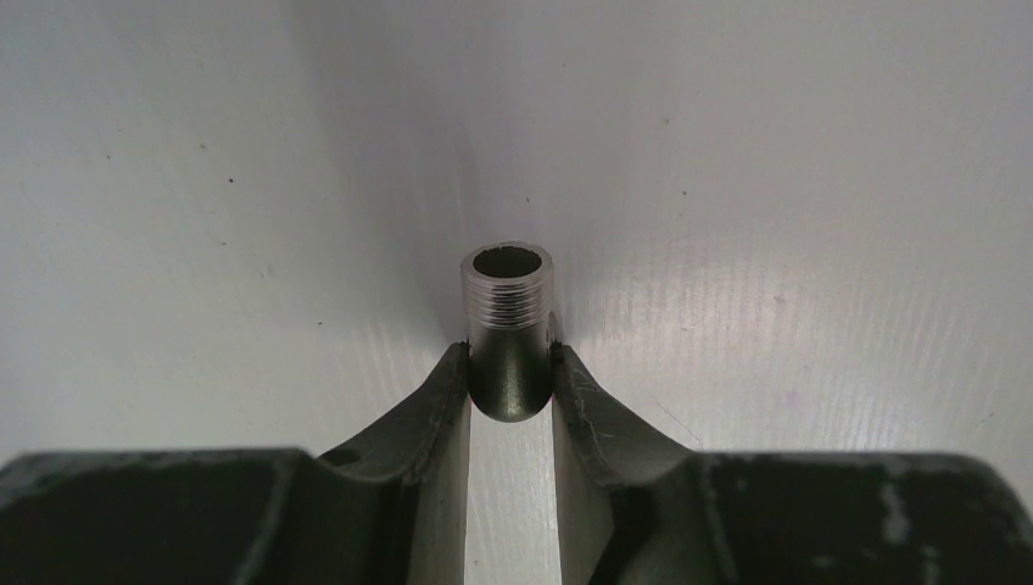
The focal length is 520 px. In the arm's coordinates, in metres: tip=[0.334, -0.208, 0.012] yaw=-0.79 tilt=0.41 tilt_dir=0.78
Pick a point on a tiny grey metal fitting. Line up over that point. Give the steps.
Tiny grey metal fitting: pixel (507, 268)
Spot straight below the gripper: (513, 356)
Offset right in the image ≈ -0.001 m
Offset up in the image ≈ 0.033 m
Image right, in the arm's axes = (cos(yaw), sin(yaw)) = (cos(-0.79), sin(-0.79)) = (0.704, -0.710)
Image up, in the arm's axes = (-sin(yaw), cos(yaw)) = (0.710, 0.704)
Move = offset right × image right + offset up × image up = -0.001 × (0.704, -0.710) + 0.033 × (0.710, 0.704) = (0.023, 0.024) m
Goal = tip + move = (0.334, -0.208) + (0.023, 0.024) = (0.357, -0.184) m
Distance to move = √(0.023² + 0.024²) = 0.033 m
Lined up to begin with (within 0.02 m)? 0.033 ≥ 0.02, so no
